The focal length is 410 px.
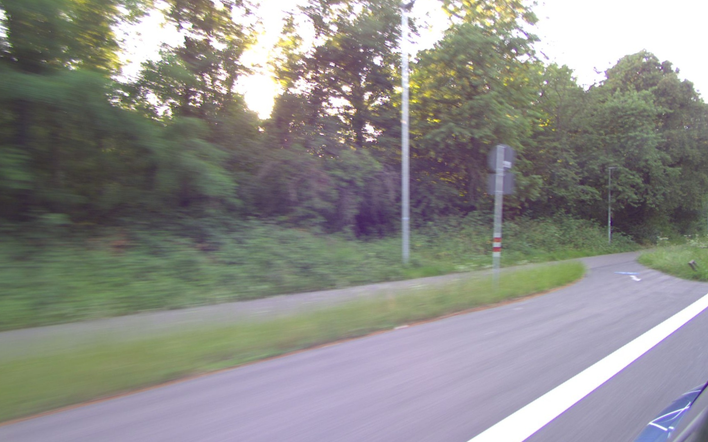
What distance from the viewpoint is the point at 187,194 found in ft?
50.3

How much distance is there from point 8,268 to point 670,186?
3750 centimetres

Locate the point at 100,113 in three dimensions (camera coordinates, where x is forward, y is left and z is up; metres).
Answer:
(8.62, 5.52, 2.25)

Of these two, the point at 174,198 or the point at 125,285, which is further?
the point at 174,198

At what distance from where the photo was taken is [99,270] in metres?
7.88

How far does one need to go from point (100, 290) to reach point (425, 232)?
1385cm

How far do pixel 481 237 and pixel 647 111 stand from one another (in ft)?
62.4

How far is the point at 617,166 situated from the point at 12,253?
31.2m

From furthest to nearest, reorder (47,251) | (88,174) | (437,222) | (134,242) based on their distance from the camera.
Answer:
1. (437,222)
2. (88,174)
3. (134,242)
4. (47,251)

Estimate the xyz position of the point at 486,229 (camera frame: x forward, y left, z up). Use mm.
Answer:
(18665, -5990, -366)

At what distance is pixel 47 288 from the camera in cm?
666

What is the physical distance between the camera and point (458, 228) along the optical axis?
718 inches

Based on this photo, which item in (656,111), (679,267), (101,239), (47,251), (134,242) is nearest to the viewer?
(47,251)

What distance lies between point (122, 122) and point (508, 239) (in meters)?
15.6

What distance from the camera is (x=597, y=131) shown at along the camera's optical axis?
28781 millimetres

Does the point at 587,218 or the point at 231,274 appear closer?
the point at 231,274

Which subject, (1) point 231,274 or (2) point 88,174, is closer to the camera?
(1) point 231,274

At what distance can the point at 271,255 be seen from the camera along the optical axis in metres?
10.3

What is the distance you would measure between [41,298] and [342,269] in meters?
6.69

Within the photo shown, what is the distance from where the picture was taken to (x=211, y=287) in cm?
895

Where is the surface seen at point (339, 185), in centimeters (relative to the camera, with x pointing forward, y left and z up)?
(1586, 56, 136)

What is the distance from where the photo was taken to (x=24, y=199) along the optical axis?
1037 centimetres

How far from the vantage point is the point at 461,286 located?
309 inches
